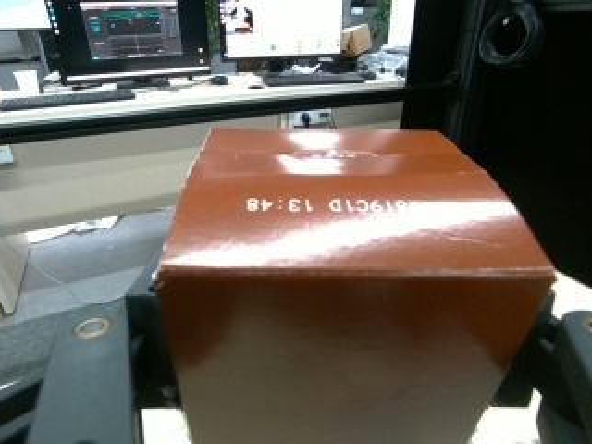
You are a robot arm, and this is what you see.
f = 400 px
lens-to-pixel 32,269 distance: 1.8 m
depth of pixel 26,254: 1.8 m
pixel 74,287 depth value: 1.6 m
farthest of pixel 6,246 and pixel 95,372: Pixel 6,246
estimated 3D distance, pixel 6,246 to pixel 485,324: 1.9 m
depth reading for pixel 4,195: 1.3 m
pixel 26,254 / pixel 74,287 distance: 0.4 m
